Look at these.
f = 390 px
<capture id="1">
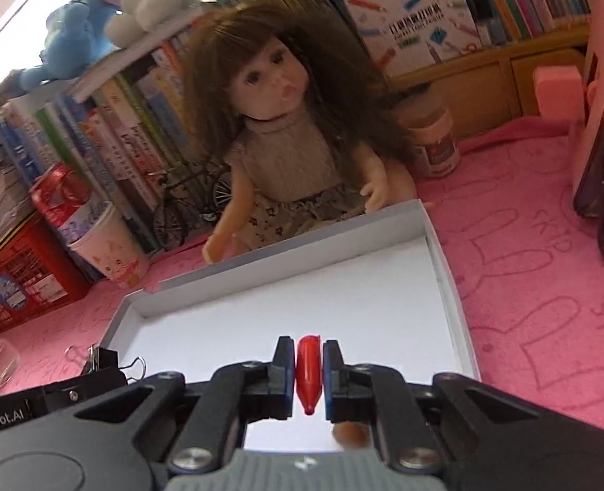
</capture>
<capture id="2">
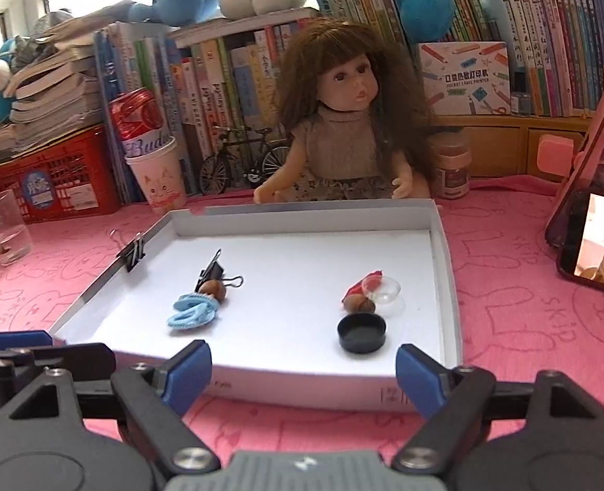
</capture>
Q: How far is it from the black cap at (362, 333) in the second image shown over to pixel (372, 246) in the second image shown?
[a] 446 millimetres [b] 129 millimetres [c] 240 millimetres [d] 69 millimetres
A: b
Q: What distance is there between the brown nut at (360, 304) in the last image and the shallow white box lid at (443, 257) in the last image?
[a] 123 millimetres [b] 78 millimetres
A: b
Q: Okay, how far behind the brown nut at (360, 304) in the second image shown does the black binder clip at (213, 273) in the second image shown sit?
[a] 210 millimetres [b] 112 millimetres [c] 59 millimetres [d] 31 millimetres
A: c
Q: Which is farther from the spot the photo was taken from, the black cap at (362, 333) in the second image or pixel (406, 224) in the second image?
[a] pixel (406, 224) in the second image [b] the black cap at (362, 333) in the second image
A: a
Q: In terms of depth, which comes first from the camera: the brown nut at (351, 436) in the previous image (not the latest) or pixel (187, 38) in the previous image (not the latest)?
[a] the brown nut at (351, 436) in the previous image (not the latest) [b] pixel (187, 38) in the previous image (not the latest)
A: a
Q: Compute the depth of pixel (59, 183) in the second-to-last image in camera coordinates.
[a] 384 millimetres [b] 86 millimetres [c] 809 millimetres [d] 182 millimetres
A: a
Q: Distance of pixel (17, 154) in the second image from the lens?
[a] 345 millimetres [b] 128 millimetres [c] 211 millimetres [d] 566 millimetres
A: d
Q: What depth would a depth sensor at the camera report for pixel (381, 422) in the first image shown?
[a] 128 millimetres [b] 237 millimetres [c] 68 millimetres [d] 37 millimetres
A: c
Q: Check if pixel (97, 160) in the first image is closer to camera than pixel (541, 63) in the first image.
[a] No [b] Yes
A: a
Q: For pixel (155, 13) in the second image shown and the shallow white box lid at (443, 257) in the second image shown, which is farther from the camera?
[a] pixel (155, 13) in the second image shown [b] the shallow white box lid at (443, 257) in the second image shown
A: a
